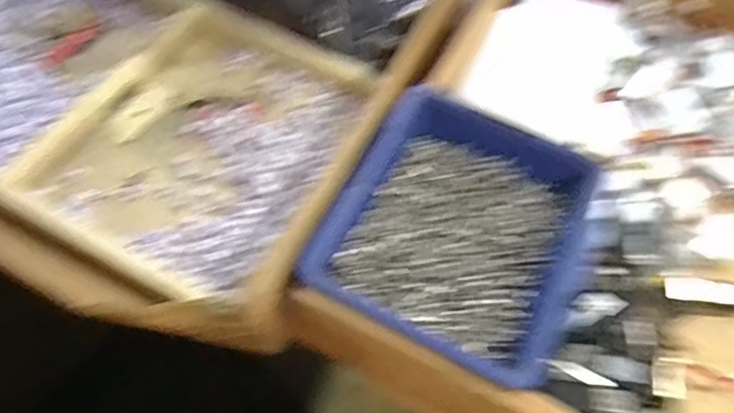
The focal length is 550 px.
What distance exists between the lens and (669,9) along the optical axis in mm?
414

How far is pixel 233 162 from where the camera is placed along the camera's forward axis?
0.35m

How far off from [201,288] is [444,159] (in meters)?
0.16

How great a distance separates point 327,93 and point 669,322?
0.26m

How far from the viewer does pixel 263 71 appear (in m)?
0.39

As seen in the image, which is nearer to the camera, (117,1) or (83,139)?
(83,139)

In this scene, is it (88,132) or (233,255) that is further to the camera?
(88,132)

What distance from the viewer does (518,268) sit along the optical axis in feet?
0.98

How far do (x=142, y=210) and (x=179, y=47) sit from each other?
13.1 centimetres

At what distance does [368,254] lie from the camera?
297 mm

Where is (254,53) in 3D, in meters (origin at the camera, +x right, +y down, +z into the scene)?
(-0.082, -0.111, 0.399)

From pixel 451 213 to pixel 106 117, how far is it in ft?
0.76

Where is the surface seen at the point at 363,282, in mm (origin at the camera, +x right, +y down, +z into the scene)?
(-2, 40, 289)

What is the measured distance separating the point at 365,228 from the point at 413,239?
28 millimetres

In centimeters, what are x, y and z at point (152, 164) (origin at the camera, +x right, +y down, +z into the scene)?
(-13.6, -2.7, 34.7)

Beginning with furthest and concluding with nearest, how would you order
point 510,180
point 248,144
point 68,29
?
point 68,29, point 248,144, point 510,180

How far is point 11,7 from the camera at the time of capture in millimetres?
406

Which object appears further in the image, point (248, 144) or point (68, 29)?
point (68, 29)

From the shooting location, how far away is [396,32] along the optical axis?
1.246ft

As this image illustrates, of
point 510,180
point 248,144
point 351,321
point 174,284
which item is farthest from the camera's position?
point 248,144

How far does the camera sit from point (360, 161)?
0.30 meters

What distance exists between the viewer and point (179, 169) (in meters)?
0.35

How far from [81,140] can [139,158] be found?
3.8 centimetres
